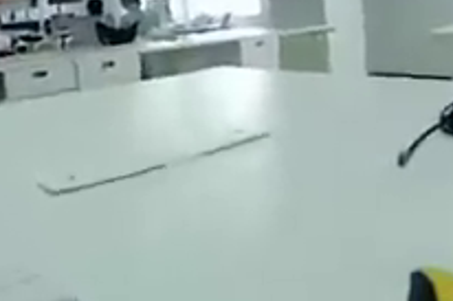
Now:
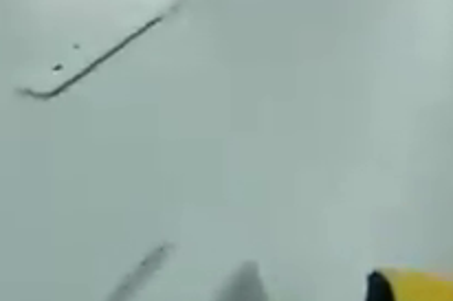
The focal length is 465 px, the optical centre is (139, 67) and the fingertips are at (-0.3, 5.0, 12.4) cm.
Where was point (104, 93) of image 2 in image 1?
[93, 203]
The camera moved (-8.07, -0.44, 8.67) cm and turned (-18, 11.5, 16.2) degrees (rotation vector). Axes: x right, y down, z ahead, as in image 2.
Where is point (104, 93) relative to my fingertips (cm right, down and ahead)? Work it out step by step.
Match in image 1: (93, 203)
Lens distortion: small
Corrected for the turn = (93, 203) rotated by (18, -11.5, -16.2) degrees = (20, 77)
Parallax in x = 20 - 104 = -84 px
Pixels from centre = 20 - 139 = -119 px
Depth = (focal length * move right - pixels from centre * move ahead) / parallax = (465 * (-8.07) - (-119) * 8.67) / (-84) = (-3752.55 - (-1031.73)) / (-84) = -2720.82 / (-84) = 32.4 cm
Right of the camera = (x - centre x) * depth / focal length = (104 - 139) * 32.4 / 465 = -2.4 cm
Down from the camera = (y - centre y) * depth / focal length = (93 - 67) * 32.4 / 465 = 1.8 cm
Offset = (right, down, depth) - fingertips = (-2.4, 1.8, 32.4) - (-0.3, 5.0, 12.4) = (-2.1, -3.2, 20.0) cm
Between the fingers? no
